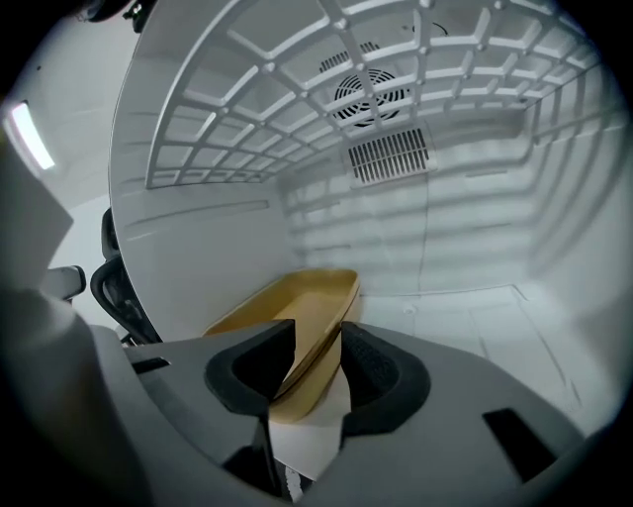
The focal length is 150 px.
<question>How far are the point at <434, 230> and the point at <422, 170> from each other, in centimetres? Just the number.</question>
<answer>6.7</answer>
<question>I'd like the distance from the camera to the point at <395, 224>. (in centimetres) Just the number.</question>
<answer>16.2</answer>
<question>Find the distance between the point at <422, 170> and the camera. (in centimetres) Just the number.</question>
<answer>12.9</answer>
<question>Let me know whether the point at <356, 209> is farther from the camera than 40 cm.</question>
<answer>No</answer>
